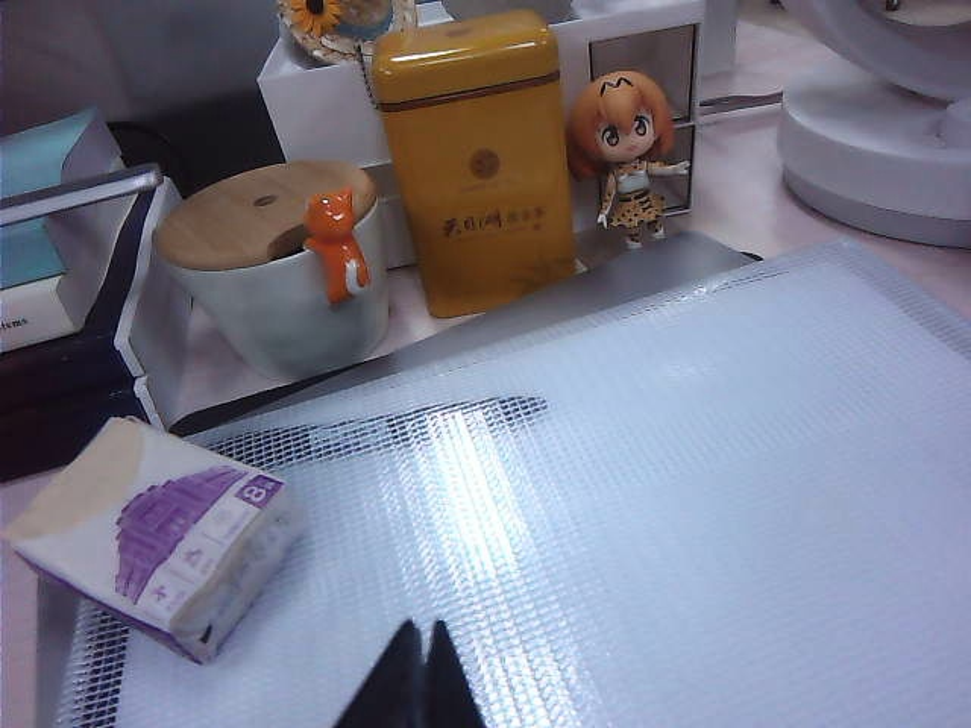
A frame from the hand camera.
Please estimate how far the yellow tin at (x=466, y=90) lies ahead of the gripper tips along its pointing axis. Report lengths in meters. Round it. 0.27 m
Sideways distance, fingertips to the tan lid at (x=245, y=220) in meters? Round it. left: 0.11 m
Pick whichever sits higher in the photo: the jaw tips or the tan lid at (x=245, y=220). the tan lid at (x=245, y=220)
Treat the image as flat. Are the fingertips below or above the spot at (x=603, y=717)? above
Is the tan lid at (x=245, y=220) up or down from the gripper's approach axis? down
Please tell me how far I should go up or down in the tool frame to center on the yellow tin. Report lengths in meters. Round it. up: 0.02 m
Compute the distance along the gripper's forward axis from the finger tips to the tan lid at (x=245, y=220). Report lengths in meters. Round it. 0.25 m
